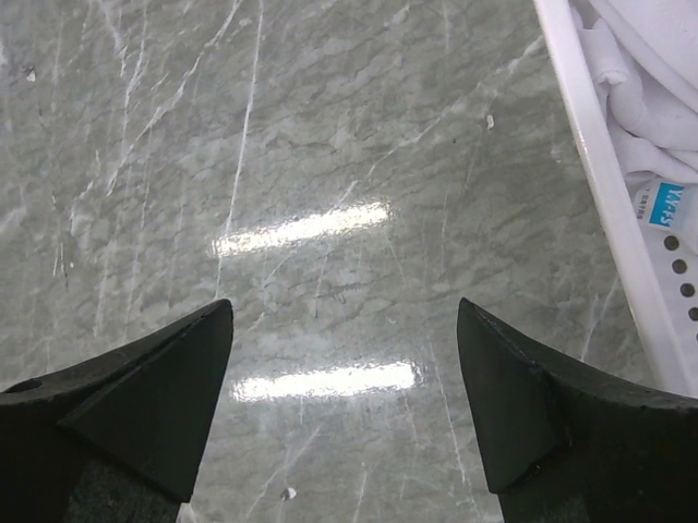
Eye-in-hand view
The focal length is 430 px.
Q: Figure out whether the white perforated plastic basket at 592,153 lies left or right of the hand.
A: Right
